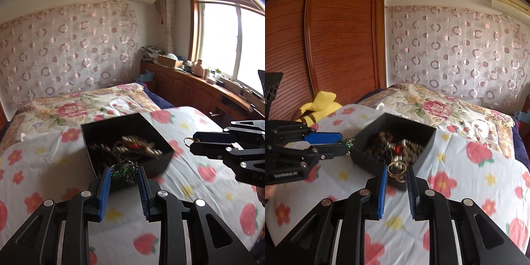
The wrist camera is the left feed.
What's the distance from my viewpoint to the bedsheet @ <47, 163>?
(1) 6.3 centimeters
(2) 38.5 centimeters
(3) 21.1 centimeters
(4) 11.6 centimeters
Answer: (3) 21.1 centimeters
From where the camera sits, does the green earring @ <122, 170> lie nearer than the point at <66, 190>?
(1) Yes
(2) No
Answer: (1) Yes
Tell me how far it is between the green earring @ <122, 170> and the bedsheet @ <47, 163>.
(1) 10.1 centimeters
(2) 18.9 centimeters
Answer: (2) 18.9 centimeters
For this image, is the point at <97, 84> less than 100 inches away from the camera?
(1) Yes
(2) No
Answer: (1) Yes
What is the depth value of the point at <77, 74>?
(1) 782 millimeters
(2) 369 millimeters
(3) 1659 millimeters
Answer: (3) 1659 millimeters
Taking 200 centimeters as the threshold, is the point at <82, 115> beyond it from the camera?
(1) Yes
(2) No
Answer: (2) No
